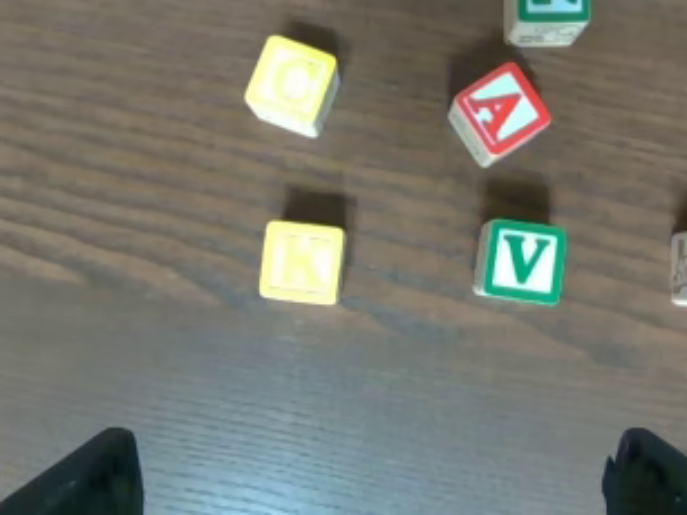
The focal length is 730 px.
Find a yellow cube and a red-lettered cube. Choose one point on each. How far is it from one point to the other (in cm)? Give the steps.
Yellow cube: pixel (296, 81), depth ≈ 29.0 cm
Red-lettered cube: pixel (500, 115), depth ≈ 28.8 cm
Offset across the image ≈ 8.2 cm
Depth offset = 29.0 - 28.8 = 0.2 cm
Total distance = √(offset across the image² + depth offset²) = √(8.2² + 0.2²) = 8.2 cm
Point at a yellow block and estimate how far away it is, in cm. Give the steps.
Pixel: (300, 278)
Edges: (297, 302), (307, 224)
Apparent size = √((307 - 297)² + (302 - 224)²) = 79 px
Real size ≈ 3.0 cm
Distance = focal length × real size / apparent size = 730 × 3.0 / 79 = 27.7 cm
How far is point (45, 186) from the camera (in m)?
0.32
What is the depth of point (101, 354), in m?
0.31
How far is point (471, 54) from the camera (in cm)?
32.1
